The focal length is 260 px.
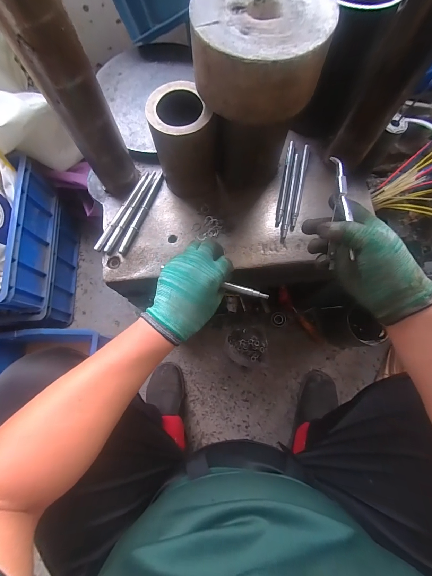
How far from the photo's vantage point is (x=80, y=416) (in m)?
0.287

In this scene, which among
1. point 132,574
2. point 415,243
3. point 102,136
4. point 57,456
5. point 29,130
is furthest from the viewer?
point 29,130

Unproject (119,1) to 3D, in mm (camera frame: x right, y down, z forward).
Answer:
(-167, -499, 453)

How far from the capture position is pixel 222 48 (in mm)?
245

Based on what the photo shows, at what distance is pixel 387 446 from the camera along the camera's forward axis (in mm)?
394

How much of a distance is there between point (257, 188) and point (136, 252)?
0.768 ft

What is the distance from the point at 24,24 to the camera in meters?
0.229

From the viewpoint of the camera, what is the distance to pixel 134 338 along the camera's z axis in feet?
1.099

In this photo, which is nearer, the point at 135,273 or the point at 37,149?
the point at 135,273

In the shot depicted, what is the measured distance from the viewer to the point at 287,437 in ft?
2.476

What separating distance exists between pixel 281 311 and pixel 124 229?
0.557 m

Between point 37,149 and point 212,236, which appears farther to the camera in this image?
point 37,149

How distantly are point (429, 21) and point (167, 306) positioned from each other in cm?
41.7

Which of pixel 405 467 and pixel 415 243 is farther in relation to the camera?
pixel 415 243

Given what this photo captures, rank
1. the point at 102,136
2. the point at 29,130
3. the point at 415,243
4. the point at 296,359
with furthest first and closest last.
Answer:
the point at 296,359
the point at 29,130
the point at 415,243
the point at 102,136

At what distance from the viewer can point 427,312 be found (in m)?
0.266

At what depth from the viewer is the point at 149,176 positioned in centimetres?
45.1

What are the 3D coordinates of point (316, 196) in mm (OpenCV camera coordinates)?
(173, -157, 449)

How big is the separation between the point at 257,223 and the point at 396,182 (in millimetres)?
298

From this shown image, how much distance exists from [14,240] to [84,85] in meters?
0.467

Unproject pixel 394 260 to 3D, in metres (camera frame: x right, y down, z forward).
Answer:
(0.179, -0.028, 0.262)

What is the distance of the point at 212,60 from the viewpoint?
10.12 inches

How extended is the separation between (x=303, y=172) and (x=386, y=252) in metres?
0.254
